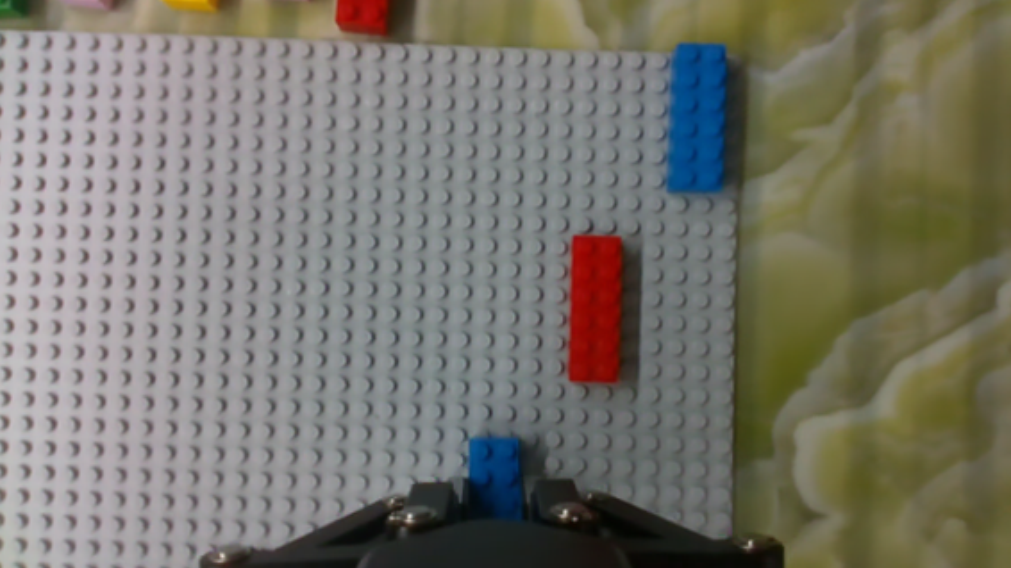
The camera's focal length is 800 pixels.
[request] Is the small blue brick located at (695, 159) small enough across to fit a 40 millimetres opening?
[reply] Yep.
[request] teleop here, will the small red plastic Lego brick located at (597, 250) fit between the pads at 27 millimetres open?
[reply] Yep.
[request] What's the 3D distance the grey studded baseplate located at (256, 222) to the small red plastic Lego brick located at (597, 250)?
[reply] Approx. 114 millimetres.
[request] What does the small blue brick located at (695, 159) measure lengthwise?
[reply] Approx. 47 millimetres.
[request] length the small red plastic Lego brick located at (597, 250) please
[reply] Approx. 46 millimetres.
